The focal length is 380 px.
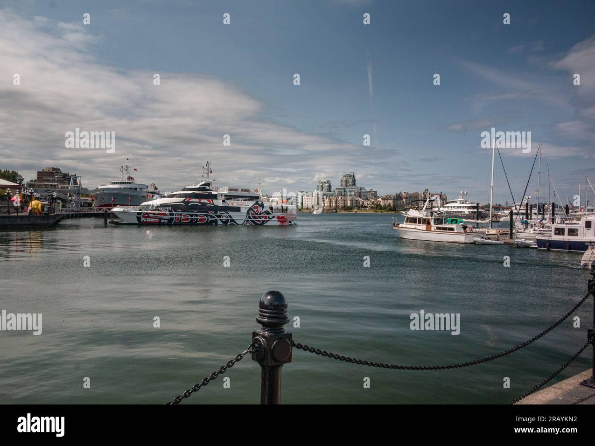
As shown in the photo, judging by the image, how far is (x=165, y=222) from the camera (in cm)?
7261

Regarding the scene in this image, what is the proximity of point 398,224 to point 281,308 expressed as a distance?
52833mm

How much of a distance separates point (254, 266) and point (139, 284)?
345 inches

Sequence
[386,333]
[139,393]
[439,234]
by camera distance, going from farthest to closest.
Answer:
[439,234]
[386,333]
[139,393]

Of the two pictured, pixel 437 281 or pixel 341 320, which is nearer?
pixel 341 320

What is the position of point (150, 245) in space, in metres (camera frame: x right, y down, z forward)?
(-14.79, 2.29, 38.55)

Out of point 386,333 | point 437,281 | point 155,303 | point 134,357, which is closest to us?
point 134,357

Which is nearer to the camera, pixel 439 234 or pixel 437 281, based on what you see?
pixel 437 281

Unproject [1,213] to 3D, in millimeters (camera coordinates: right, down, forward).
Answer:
(-48588, -1554, 62930)

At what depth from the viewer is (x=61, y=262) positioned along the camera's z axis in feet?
79.9

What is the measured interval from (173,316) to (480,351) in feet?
29.9

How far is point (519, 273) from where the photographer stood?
26.2 m

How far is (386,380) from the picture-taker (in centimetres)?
809

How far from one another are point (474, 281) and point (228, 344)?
1746 cm

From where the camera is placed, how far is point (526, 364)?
359 inches

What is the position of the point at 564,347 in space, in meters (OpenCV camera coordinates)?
(7.27, 3.41, 10.46)

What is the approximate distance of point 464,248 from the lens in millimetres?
42608

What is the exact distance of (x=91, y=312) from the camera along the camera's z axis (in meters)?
12.7

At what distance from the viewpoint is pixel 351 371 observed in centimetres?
839

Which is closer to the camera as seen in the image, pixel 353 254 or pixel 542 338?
pixel 542 338

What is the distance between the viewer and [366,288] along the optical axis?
18.6 metres
